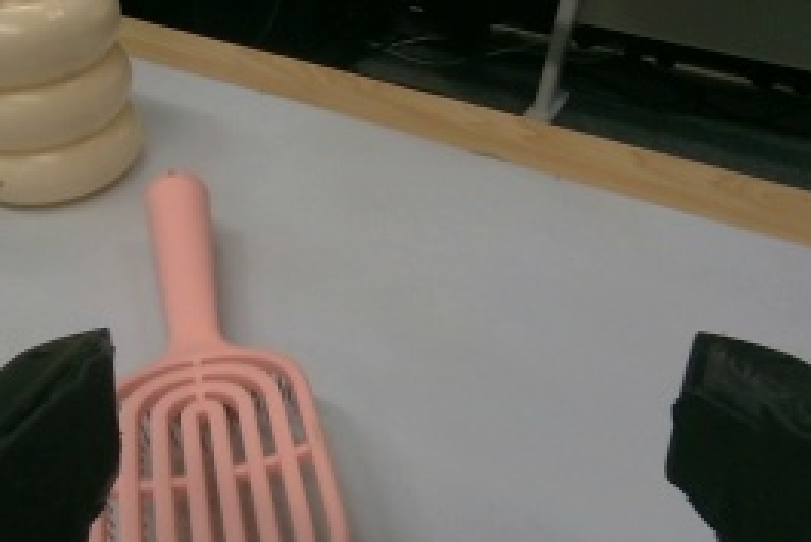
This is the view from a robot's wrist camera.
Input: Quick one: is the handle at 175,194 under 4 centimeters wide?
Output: yep
